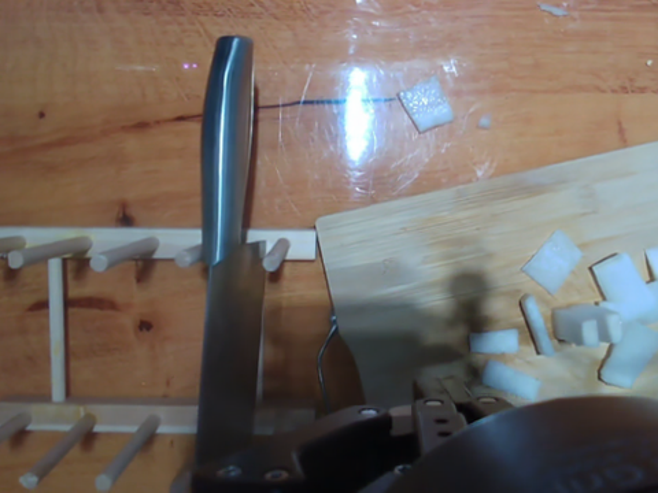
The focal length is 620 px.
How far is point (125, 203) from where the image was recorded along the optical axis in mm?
417

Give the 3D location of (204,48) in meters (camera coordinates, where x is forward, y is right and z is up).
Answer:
(0.411, -0.082, 0.131)

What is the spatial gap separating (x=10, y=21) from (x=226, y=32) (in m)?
0.142

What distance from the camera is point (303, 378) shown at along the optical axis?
425 millimetres

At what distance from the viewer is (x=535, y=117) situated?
1.356ft

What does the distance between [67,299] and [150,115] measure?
5.35 inches

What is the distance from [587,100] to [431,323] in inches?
7.13

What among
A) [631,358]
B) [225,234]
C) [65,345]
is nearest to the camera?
[225,234]

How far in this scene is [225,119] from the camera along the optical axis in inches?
12.37

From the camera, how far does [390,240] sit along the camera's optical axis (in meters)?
0.403

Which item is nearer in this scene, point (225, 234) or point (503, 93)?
point (225, 234)

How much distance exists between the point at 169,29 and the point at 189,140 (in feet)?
0.239

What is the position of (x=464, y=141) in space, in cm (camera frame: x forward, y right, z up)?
(41.4, 9.0, 7.0)

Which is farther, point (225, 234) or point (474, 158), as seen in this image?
point (474, 158)

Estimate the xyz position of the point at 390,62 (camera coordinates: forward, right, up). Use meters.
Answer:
(0.411, 0.040, 0.122)

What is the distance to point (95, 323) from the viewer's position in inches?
16.65

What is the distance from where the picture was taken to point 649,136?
0.414 m

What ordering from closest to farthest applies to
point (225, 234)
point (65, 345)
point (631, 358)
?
point (225, 234)
point (631, 358)
point (65, 345)

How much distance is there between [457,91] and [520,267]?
0.407 feet

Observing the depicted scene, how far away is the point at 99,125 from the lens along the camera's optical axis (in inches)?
16.29

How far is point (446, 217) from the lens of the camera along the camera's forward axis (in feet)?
1.318

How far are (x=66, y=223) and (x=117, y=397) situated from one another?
0.123m

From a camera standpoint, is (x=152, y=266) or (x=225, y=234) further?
(x=152, y=266)
